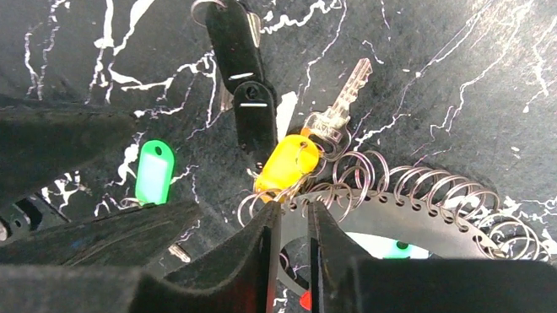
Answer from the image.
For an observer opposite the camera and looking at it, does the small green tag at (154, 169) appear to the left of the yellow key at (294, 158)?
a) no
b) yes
a)
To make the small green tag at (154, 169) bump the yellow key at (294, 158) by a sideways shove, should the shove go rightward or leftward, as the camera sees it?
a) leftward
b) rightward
b)
